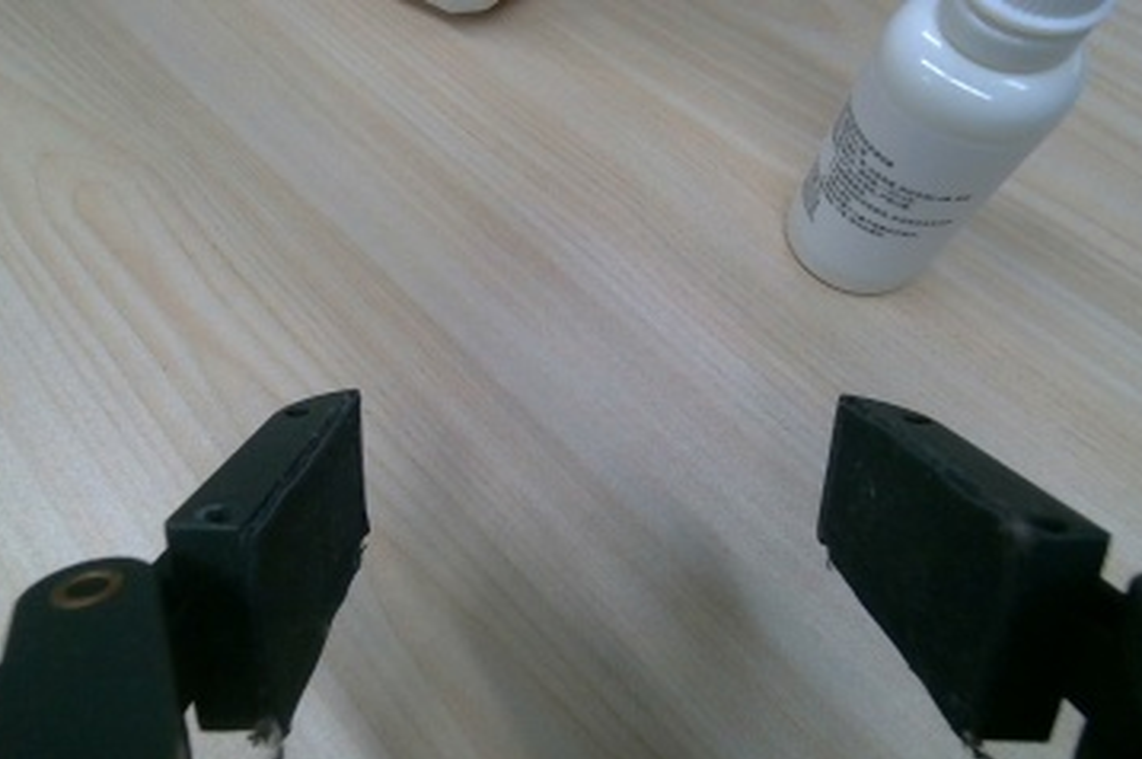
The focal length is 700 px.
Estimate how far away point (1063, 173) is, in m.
0.163
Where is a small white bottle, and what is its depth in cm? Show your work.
Pixel: (964, 90)
Edge pixels: (858, 79), (1017, 168)
Span in pixels = √((1017 − 858)² + (168 − 79)²) = 182 px
Actual span ≈ 2.9 cm
Depth = focal length × actual span / span in pixels = 700 × 2.9 / 182 = 11.2 cm
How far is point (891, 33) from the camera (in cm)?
10.9
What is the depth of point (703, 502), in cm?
13.0
